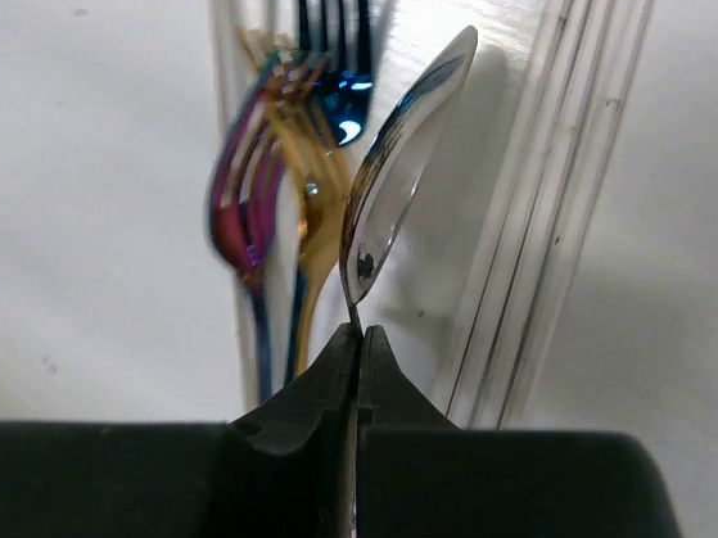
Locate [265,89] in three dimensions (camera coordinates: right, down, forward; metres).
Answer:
(-0.024, -0.045, 0.128)

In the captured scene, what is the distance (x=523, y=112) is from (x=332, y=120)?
5.2cm

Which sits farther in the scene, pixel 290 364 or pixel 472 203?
pixel 290 364

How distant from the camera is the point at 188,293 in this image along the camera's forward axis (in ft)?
0.62

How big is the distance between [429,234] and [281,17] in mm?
75

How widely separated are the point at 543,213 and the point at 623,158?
0.078ft

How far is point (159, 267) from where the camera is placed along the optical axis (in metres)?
0.19

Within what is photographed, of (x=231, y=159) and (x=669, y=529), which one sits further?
(x=231, y=159)

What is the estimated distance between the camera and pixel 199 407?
0.20 meters

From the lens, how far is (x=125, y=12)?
6.36 inches

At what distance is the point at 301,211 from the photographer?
0.457 ft

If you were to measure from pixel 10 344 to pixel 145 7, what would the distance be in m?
0.17

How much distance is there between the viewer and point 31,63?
0.18m

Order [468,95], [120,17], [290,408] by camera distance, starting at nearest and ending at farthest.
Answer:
1. [290,408]
2. [468,95]
3. [120,17]

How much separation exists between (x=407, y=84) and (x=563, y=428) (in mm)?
113

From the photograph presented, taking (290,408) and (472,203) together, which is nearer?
(290,408)

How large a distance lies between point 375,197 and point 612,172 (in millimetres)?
61

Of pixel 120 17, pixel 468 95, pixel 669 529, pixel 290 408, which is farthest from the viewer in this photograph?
pixel 120 17

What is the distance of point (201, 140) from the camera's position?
0.17 m

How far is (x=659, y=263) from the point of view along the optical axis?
12.8 cm

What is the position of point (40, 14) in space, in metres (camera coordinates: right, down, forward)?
(-0.107, -0.086, 0.173)

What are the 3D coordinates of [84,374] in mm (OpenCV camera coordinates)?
(-120, 46, 224)

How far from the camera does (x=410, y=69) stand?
0.14 m
